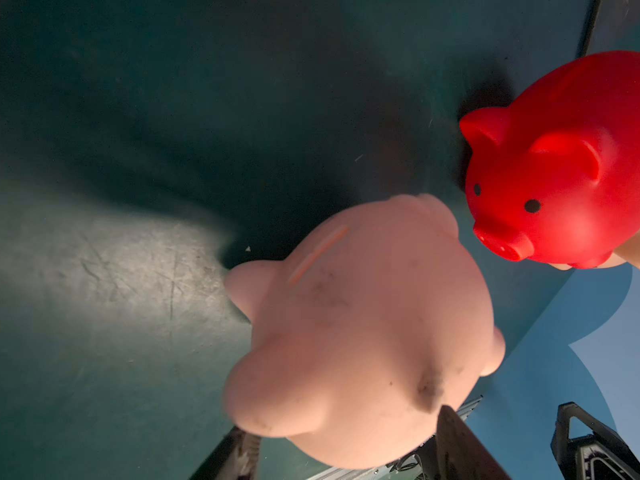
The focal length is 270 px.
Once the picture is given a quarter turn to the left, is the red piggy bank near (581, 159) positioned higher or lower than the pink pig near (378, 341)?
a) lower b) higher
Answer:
b)
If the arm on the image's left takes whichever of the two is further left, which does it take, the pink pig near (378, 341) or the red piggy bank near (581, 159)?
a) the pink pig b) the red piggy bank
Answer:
a)
